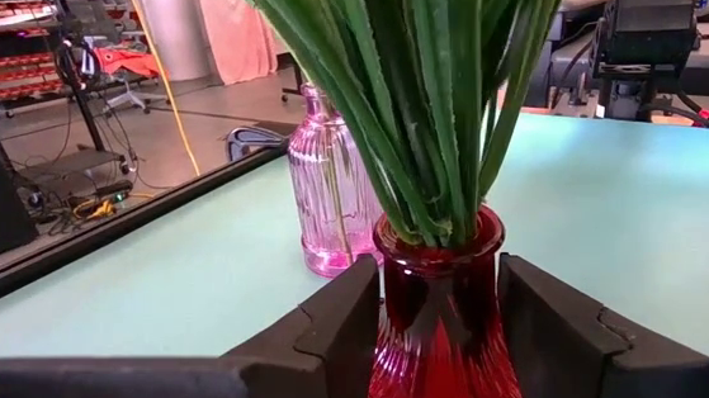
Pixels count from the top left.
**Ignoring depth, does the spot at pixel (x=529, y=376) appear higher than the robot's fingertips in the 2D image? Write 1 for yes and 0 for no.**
0

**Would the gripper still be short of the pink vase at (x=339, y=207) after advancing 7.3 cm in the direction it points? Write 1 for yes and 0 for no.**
1

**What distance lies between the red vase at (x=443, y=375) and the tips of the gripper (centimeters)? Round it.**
Roughly 3 cm

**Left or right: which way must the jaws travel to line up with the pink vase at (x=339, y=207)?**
Left

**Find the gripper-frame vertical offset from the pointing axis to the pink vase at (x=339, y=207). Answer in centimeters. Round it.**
4 cm down

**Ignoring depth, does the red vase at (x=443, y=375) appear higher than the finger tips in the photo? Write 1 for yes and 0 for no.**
0

